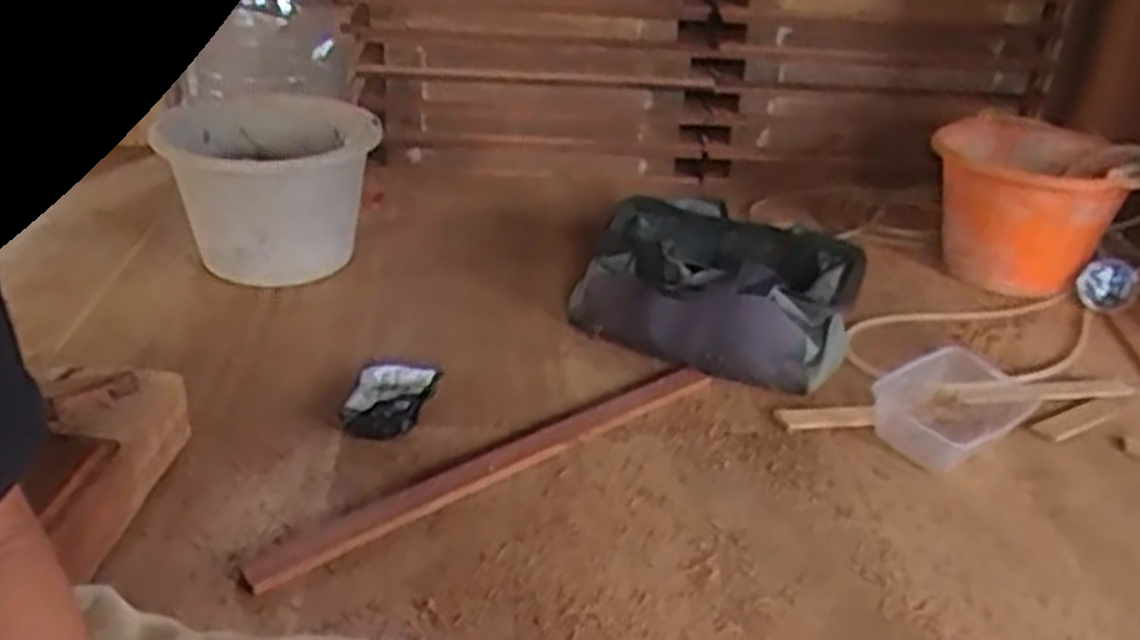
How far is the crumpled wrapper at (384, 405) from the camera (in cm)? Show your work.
Edge pixels: (342, 428), (442, 372)
True span ≈ 11.9 cm
Span in the image = √((442 - 342)² + (428 - 372)²) = 115 px
Focal length ≈ 970 px
Distance from the camera = focal length · true span / span in the image = 970 · 11.9 / 115 = 100.4 cm
